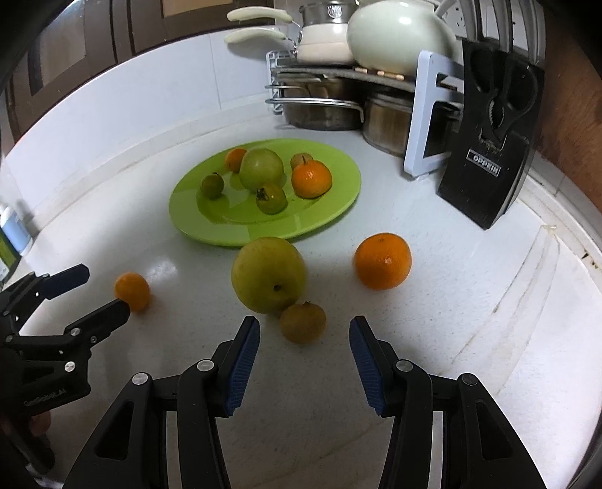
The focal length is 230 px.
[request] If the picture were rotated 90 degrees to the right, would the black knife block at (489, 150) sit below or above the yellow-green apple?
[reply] Below
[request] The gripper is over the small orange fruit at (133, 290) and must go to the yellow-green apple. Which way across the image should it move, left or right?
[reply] Right
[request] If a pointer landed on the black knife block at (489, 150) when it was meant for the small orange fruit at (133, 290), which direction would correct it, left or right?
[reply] Left
